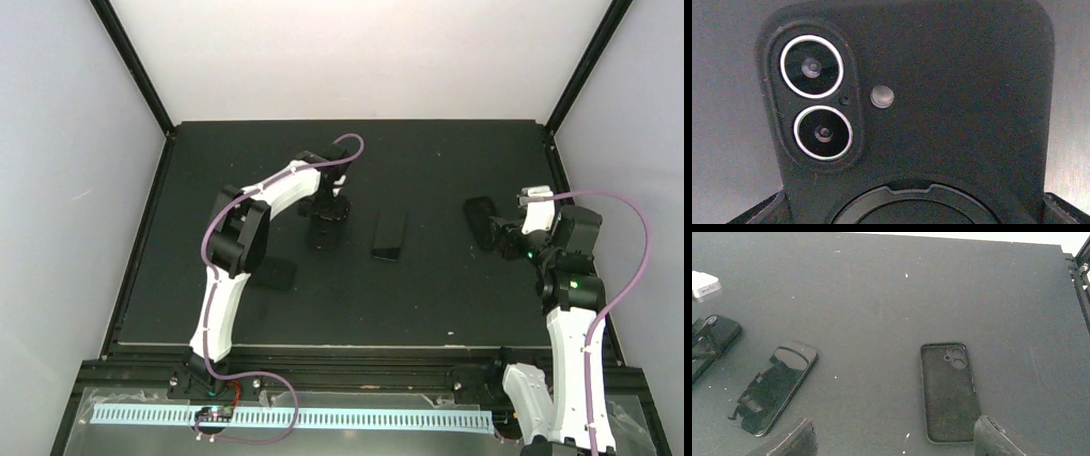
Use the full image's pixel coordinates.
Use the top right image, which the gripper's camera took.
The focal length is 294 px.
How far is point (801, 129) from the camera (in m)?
0.082
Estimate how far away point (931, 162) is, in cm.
8.4
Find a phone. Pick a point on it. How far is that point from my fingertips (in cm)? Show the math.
Where the fingertips would meet: pixel (915, 207), depth ≈ 9.6 cm
Phone: pixel (811, 67), depth ≈ 7.6 cm
Forward = object depth − fingertip depth = 7.6 − 9.6 = -2.0 cm
Right of the fingertips ≈ -2.7 cm
Down from the fingertips ≈ -4.3 cm
Total distance = √(forward² + right² + down²) = √((-2.0)² + (-2.7)² + (-4.3)²) = 5.5 cm
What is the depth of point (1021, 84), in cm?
7.8
